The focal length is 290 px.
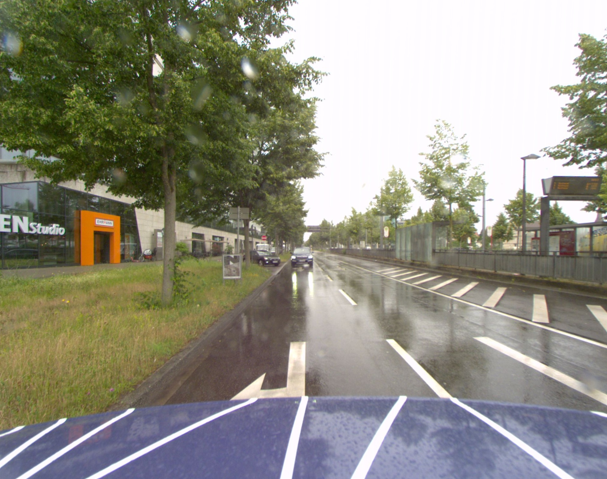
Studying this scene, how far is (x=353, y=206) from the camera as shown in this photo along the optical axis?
46.7 meters

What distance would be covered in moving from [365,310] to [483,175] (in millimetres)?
12295

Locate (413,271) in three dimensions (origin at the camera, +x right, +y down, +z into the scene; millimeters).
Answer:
(6877, 2055, 18112)

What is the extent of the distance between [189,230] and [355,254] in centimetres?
2461

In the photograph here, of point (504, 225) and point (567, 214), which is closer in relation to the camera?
point (567, 214)

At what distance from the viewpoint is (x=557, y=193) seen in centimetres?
977

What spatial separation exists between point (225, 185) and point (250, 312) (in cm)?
388

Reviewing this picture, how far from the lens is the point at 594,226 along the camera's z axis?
19.3 m

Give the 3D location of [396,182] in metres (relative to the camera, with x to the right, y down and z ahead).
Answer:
(8.13, -4.96, 25.60)

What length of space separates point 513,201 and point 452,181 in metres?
14.4

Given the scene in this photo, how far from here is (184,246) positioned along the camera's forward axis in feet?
120

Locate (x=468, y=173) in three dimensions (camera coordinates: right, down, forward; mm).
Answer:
(8972, -3539, 15900)

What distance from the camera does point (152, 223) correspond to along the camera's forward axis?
31188 millimetres

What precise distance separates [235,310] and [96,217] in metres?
20.7

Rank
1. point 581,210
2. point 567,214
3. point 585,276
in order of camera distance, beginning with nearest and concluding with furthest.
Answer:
point 585,276 < point 581,210 < point 567,214

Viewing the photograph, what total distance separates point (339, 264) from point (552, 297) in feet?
60.9

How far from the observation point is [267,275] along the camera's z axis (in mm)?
15991

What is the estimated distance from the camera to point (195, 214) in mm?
17116

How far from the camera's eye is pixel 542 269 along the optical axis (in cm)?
973

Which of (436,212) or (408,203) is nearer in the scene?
(408,203)

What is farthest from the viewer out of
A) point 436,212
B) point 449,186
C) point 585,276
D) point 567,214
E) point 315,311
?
point 436,212

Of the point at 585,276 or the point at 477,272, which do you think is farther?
the point at 477,272

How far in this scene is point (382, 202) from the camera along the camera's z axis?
26535mm
